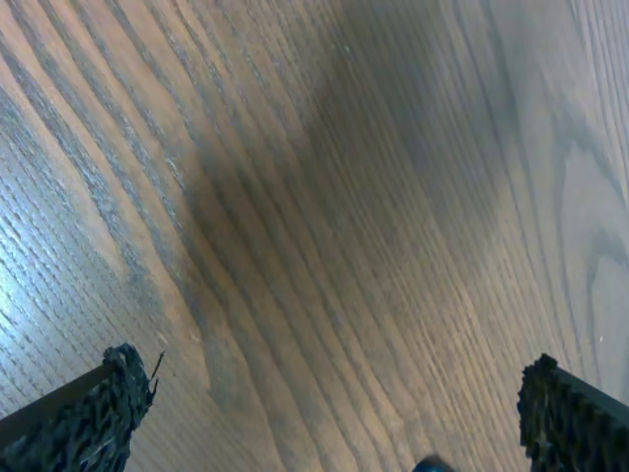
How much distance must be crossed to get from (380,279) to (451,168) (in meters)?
0.07

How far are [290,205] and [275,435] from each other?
0.11m

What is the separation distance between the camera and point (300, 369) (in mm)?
207

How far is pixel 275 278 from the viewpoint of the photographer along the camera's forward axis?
0.20 m

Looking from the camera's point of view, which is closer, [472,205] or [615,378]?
[472,205]

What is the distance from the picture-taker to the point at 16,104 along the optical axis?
15.2 cm

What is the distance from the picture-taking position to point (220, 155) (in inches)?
7.10

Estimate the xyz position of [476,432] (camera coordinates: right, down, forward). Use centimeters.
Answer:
(10.1, 12.2, 25.9)

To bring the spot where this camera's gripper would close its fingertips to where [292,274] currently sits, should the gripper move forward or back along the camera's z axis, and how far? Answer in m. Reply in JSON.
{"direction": "forward", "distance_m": 0.104}

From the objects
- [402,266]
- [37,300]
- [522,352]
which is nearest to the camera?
[37,300]

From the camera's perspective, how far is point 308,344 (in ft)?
0.68

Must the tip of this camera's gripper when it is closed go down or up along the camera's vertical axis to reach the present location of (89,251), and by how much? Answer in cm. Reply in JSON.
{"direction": "up", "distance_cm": 2.8}

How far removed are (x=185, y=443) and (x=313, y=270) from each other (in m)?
0.10

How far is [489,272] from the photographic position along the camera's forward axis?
0.811 ft

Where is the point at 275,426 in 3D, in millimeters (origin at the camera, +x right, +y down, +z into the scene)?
(-18, 92, 206)

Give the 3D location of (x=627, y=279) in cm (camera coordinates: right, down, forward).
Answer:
(23.1, 3.2, 30.2)

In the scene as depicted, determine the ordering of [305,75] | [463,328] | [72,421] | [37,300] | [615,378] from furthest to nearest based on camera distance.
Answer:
1. [615,378]
2. [463,328]
3. [305,75]
4. [37,300]
5. [72,421]

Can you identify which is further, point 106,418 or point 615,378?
point 615,378

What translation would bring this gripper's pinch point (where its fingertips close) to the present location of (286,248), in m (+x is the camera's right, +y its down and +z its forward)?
(-0.016, -0.028, 0.102)

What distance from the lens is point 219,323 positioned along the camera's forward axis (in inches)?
7.44

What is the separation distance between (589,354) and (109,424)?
31.8cm

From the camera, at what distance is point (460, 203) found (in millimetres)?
233

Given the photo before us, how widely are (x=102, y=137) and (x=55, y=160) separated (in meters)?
0.02

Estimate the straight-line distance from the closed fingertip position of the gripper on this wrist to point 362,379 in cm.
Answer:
13.5

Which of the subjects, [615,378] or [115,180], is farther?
[615,378]

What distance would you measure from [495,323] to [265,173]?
0.17m

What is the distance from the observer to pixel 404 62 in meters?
0.21
